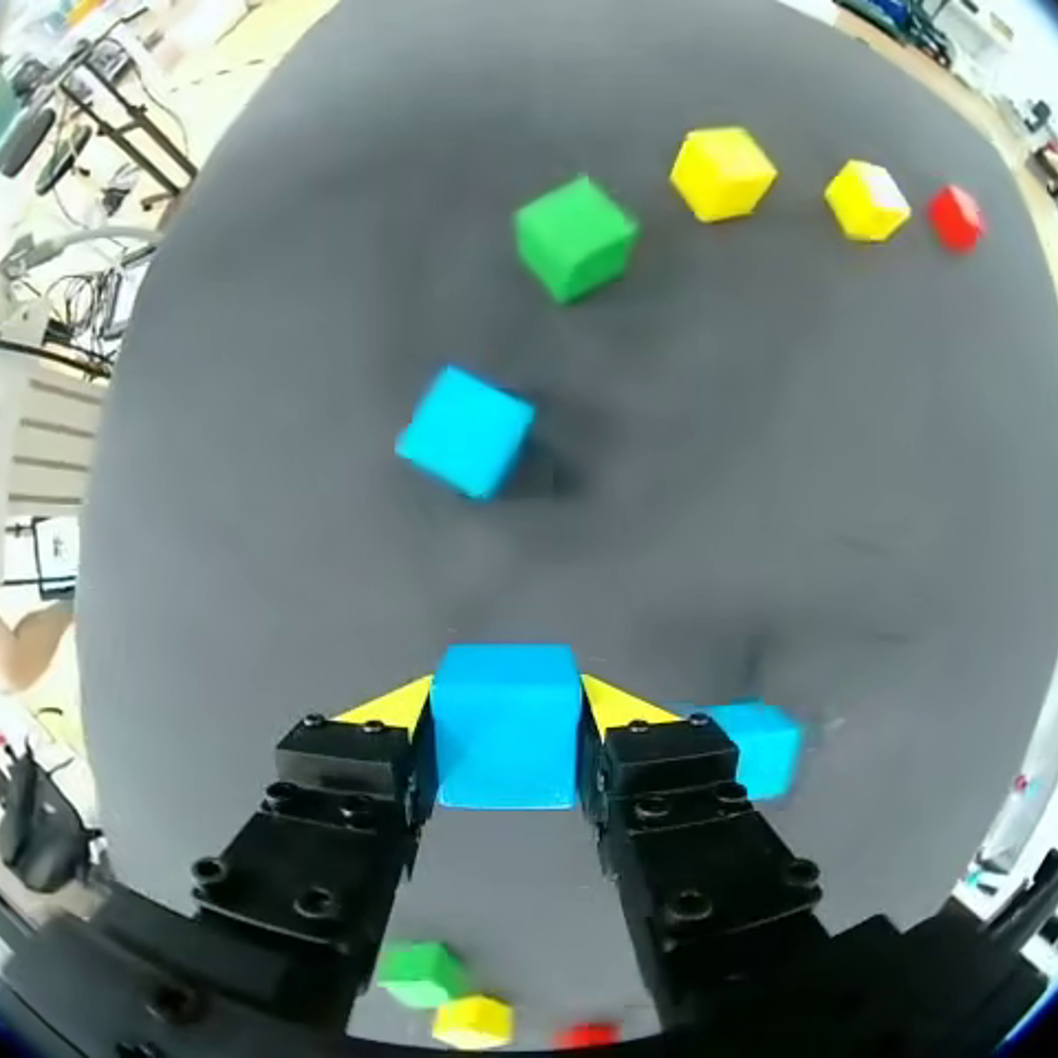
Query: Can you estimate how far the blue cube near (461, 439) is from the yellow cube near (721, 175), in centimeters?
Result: Approximately 14.8 cm.
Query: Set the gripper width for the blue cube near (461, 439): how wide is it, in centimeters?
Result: Approximately 3.3 cm.
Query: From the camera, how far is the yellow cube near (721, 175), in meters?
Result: Approximately 0.136 m.
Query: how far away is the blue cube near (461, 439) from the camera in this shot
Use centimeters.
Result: Approximately 13.5 cm.
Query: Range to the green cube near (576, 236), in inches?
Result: Approximately 5.3 in.
